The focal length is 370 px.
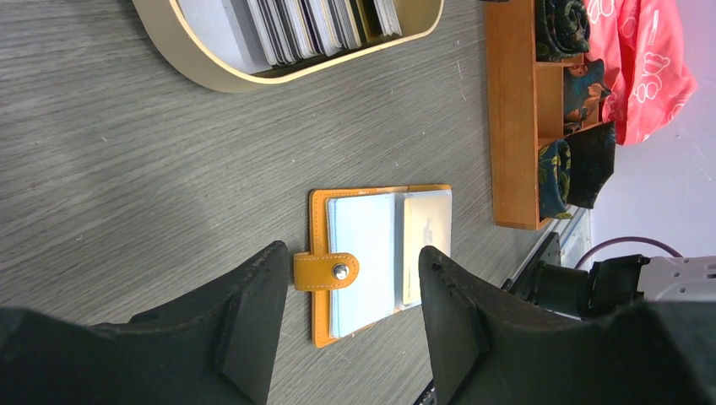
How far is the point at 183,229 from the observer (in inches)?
7.02

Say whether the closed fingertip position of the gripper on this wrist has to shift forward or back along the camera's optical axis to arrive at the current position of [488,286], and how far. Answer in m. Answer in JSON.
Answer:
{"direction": "back", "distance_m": 0.054}

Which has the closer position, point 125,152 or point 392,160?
point 125,152

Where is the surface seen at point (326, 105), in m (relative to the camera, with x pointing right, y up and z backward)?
(-0.020, 0.064, -0.235)

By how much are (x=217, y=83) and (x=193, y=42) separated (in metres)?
0.028

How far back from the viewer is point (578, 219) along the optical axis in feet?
2.192

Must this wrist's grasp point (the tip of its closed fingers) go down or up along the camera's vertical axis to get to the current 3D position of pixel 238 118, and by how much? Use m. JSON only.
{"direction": "up", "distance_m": 0.064}

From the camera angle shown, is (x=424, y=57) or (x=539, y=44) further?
(x=539, y=44)

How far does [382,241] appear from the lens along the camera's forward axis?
0.269 meters

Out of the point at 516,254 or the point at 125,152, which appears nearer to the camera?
the point at 125,152

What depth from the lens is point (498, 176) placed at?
1.323 feet

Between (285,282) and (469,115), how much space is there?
29.0 centimetres

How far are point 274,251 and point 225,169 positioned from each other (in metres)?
0.082

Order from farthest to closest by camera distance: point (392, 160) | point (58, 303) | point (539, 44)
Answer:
point (539, 44), point (392, 160), point (58, 303)

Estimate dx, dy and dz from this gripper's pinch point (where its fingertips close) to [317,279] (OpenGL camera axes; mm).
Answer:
(-21, -26, -65)

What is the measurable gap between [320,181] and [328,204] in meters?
0.016

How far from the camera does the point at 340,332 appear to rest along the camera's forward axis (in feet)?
0.802

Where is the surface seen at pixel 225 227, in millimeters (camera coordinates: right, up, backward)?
(-70, -12, -194)

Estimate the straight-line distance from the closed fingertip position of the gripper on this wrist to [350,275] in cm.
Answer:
7.1

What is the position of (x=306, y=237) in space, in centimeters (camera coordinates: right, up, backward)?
(-3.3, -2.1, -23.2)

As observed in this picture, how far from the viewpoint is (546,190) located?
1.232 ft

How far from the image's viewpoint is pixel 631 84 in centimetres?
50.1

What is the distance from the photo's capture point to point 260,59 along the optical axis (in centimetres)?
18.0

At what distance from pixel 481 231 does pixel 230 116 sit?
305 mm

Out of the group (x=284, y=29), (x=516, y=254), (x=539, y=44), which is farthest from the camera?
(x=516, y=254)

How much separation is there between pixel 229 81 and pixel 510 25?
313 mm

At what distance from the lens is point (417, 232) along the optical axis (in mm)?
291
